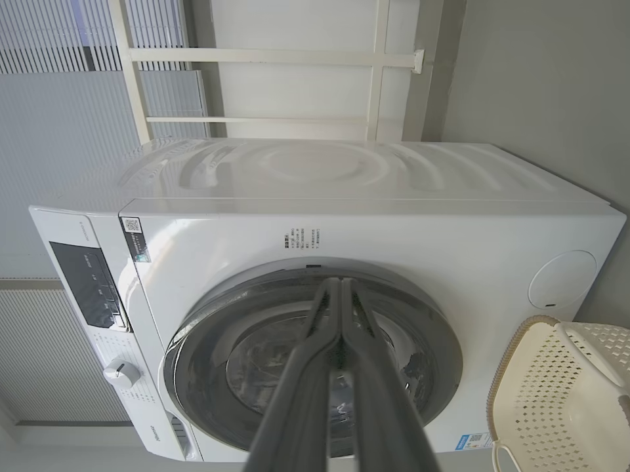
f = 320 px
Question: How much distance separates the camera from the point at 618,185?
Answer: around 42.3 centimeters

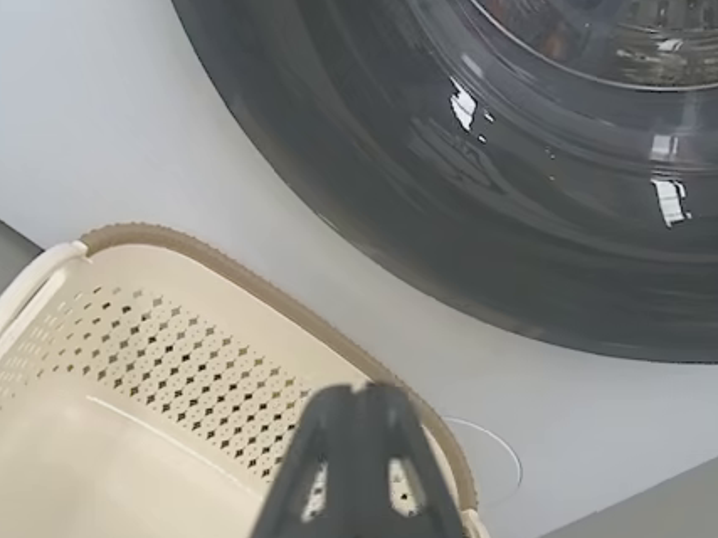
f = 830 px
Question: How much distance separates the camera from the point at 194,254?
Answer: around 48.2 centimeters

